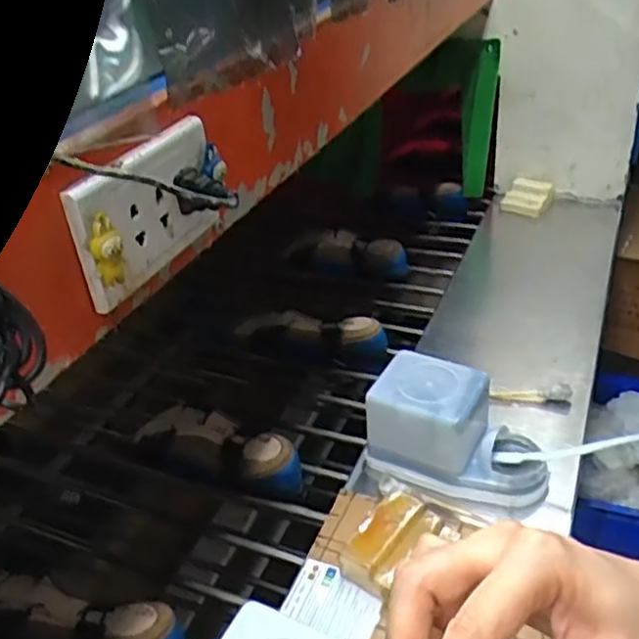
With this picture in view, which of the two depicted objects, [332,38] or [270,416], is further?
[270,416]

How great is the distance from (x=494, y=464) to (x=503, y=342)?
0.888ft

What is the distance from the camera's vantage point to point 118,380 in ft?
3.475

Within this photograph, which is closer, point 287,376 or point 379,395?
point 379,395

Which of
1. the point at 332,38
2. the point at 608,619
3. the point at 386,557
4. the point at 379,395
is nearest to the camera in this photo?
the point at 608,619

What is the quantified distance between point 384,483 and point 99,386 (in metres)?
0.508

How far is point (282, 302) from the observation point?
4.101 feet

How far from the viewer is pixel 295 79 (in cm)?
53.0

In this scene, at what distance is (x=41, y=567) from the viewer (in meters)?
1.046

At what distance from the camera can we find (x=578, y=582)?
0.776 feet

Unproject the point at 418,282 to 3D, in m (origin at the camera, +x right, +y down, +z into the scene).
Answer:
(0.177, -0.067, 1.207)

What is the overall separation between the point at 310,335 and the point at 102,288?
2.175ft

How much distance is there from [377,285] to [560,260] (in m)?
0.318

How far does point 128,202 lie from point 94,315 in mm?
64

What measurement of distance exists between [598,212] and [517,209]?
0.149 metres

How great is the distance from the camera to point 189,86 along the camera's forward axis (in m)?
0.343

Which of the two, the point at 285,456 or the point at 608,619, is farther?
the point at 285,456

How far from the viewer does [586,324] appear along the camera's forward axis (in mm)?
1001

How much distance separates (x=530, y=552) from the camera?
0.792 ft

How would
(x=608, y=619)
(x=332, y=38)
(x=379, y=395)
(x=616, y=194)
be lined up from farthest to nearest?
(x=616, y=194) > (x=379, y=395) > (x=332, y=38) > (x=608, y=619)

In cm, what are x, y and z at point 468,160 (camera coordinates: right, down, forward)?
(31.2, -33.3, 141.4)

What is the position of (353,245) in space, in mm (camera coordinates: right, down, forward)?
(63, -137, 1235)

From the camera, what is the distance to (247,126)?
0.486 m
